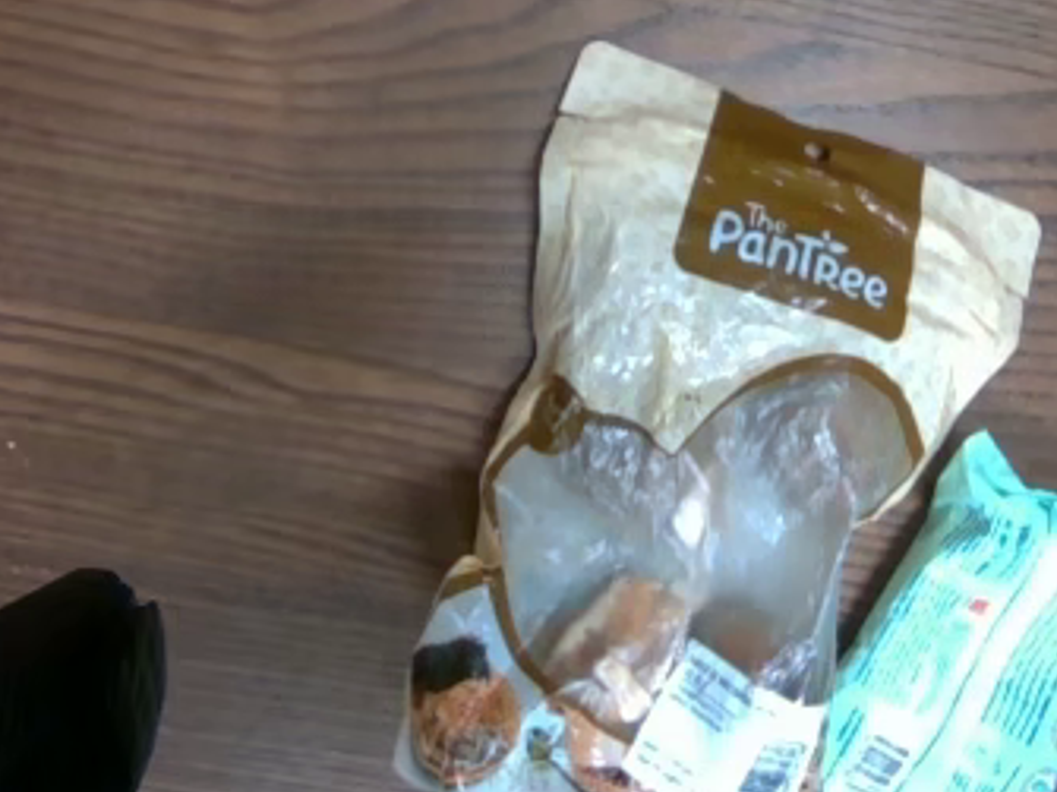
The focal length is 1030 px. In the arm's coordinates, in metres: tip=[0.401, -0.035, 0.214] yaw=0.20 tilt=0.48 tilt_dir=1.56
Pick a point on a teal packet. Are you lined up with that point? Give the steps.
Teal packet: at (989, 651)
Where the gripper would land: (562, 398)
Gap right in the image ≈ 0.126 m
Gap up in the image ≈ -0.076 m
Image right, in the arm's axes = (cos(yaw), sin(yaw)) = (cos(0.20), sin(0.20)) = (0.980, 0.199)
Image up, in the arm's axes = (-sin(yaw), cos(yaw)) = (-0.199, 0.980)
Move = gap right × image right + gap up × image up = 0.126 × (0.980, 0.199) + (-0.076) × (-0.199, 0.980) = (0.139, -0.049) m
Goal = tip + move = (0.401, -0.035) + (0.139, -0.049) = (0.540, -0.084) m
Length of the move = √(0.139² + (-0.049)²) = 0.147 m
Lined up (within 0.02 m)? 0.147 ≥ 0.02, so no
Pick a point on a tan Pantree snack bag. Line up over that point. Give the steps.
Tan Pantree snack bag: at (784, 279)
Where the gripper would land: (562, 398)
Gap right in the image ≈ 0.061 m
Gap up in the image ≈ 0.034 m
Image right, in the arm's axes = (cos(yaw), sin(yaw)) = (cos(0.20), sin(0.20)) = (0.980, 0.199)
Image up, in the arm's axes = (-sin(yaw), cos(yaw)) = (-0.199, 0.980)
Move = gap right × image right + gap up × image up = 0.061 × (0.980, 0.199) + 0.034 × (-0.199, 0.980) = (0.053, 0.045) m
Goal = tip + move = (0.401, -0.035) + (0.053, 0.045) = (0.454, 0.010) m
Length of the move = √(0.053² + 0.045²) = 0.070 m
Lined up before the move (within 0.02 m)? 0.070 ≥ 0.02, so no
